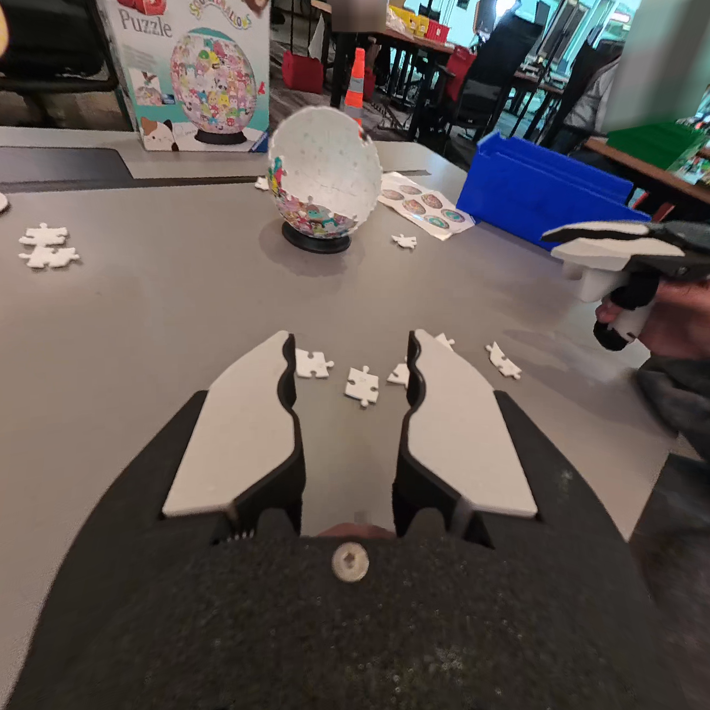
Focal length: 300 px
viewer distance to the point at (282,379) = 9.6cm
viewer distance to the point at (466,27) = 439.4cm
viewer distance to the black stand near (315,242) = 36.9cm
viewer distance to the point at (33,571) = 14.3cm
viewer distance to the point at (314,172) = 34.8cm
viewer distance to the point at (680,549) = 22.4cm
